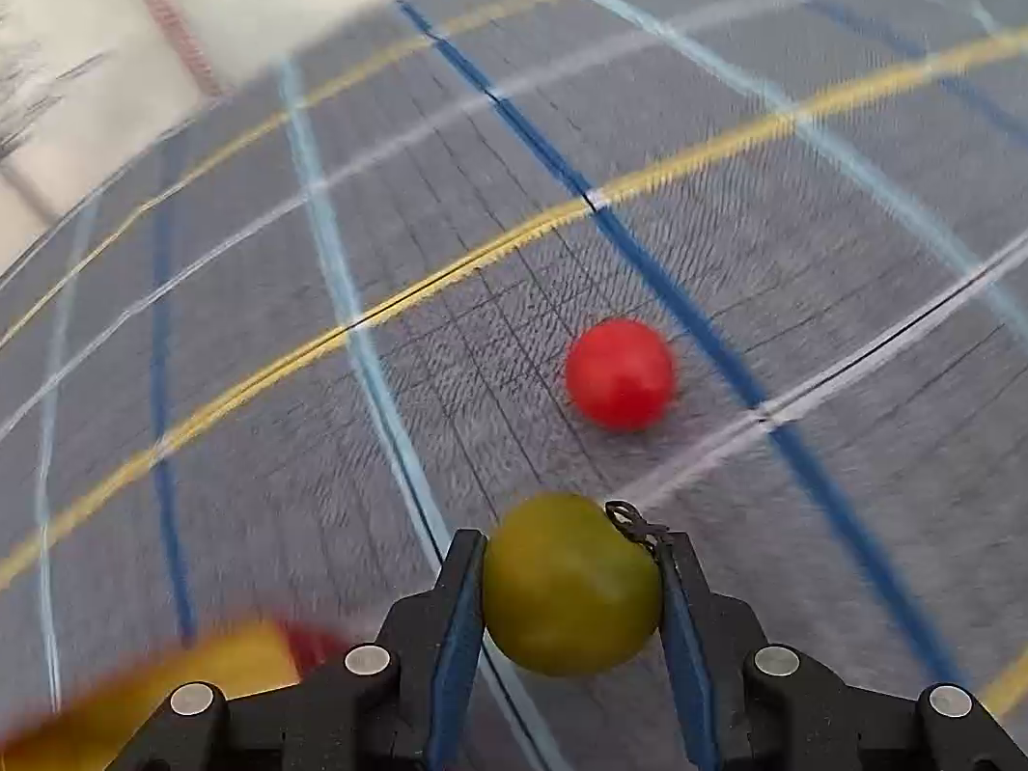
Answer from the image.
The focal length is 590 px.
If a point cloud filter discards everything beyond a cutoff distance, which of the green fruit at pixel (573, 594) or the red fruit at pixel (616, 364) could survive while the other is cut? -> The green fruit
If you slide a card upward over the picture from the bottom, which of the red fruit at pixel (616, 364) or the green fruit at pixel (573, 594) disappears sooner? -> The green fruit
